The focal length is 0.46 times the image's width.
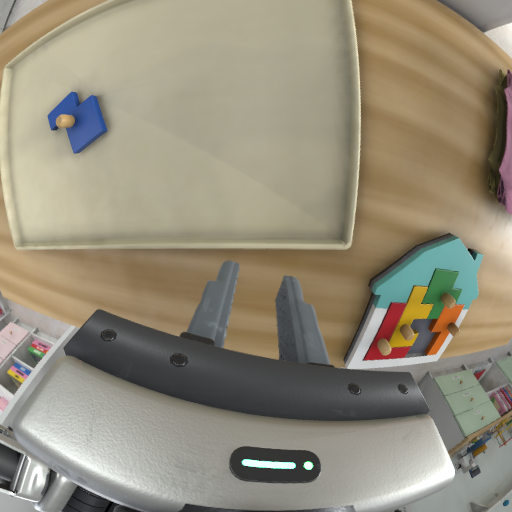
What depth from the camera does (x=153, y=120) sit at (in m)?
0.168

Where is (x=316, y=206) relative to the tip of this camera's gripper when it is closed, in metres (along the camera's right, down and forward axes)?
(0.051, -0.059, 0.044)

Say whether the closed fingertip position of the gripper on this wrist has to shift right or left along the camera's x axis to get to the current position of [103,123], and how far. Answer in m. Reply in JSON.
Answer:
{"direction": "left", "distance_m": 0.143}

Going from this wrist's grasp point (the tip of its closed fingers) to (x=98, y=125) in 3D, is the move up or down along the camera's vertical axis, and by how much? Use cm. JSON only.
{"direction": "up", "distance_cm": 13.6}

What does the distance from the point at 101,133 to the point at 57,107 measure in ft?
0.245

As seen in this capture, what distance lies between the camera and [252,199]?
195mm

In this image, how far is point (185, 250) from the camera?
220 mm

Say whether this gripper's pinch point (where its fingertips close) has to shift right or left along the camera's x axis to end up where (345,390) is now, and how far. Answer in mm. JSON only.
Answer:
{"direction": "right", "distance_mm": 24}

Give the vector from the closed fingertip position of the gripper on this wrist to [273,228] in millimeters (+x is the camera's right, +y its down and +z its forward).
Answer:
(14, -41, 53)

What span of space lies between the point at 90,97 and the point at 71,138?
4.5cm

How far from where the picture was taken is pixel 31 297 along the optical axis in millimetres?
260

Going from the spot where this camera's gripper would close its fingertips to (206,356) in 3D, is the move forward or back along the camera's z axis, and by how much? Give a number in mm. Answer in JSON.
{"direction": "back", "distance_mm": 94}

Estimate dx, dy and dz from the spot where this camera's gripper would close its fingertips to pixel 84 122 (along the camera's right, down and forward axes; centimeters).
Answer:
(-16.3, -14.3, 0.4)

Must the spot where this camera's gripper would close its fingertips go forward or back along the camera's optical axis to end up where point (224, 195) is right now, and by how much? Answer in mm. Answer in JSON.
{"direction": "forward", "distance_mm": 42}

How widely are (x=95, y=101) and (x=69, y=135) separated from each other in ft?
0.142

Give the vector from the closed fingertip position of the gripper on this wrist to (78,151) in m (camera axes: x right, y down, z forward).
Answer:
(-0.176, -0.120, 0.018)

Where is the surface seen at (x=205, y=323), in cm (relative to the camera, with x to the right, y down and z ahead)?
(-2.0, 2.6, 8.7)

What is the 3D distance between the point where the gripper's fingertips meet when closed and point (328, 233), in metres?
0.091

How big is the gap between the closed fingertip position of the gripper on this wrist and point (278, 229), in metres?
0.069

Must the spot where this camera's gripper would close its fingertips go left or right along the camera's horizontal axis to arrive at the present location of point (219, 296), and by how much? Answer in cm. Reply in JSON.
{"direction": "left", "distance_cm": 1.8}
